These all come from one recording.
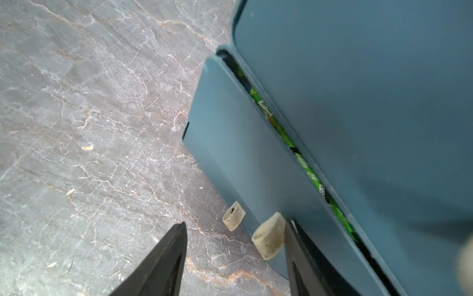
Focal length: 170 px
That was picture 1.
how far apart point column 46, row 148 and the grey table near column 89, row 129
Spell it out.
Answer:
four centimetres
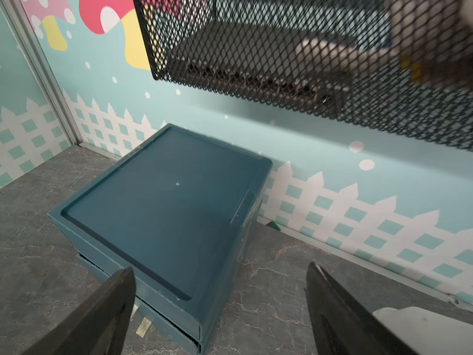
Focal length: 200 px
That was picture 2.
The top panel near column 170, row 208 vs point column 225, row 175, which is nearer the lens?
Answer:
the top panel near column 170, row 208
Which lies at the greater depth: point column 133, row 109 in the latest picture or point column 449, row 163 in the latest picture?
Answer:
point column 133, row 109 in the latest picture
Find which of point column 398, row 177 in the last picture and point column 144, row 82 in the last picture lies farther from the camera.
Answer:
point column 144, row 82 in the last picture
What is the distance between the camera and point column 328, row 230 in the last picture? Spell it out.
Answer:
forty-eight centimetres
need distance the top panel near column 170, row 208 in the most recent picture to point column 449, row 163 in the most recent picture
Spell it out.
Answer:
forty-one centimetres
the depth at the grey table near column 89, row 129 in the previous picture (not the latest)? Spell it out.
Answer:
seventeen centimetres
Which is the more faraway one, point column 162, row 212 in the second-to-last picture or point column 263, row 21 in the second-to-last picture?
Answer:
point column 162, row 212 in the second-to-last picture
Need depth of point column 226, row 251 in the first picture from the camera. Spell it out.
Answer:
nineteen centimetres
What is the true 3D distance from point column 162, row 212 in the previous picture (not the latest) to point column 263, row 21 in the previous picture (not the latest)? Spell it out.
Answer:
eighteen centimetres
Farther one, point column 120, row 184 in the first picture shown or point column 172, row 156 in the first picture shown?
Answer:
point column 172, row 156 in the first picture shown
